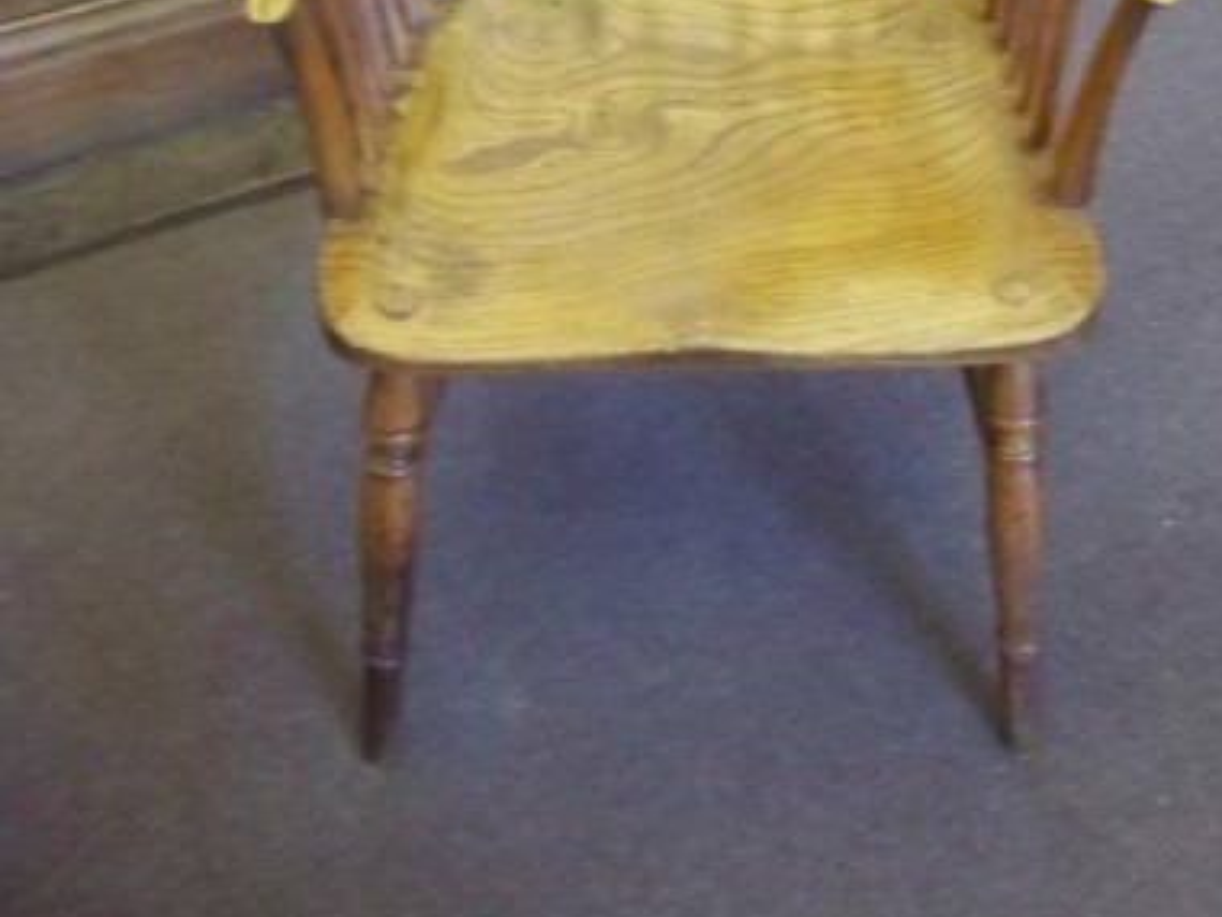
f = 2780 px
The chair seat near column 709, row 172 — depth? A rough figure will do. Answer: Approx. 1.8 m.
